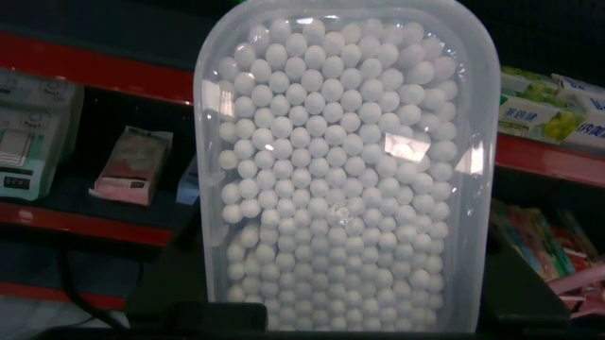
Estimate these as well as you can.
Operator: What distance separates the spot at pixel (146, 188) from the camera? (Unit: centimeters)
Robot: 67.2 centimeters
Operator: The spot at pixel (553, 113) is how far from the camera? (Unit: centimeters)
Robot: 37.5 centimeters
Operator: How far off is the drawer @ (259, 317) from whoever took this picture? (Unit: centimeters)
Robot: Not in view
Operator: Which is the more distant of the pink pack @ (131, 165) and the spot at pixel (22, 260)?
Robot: The spot at pixel (22, 260)
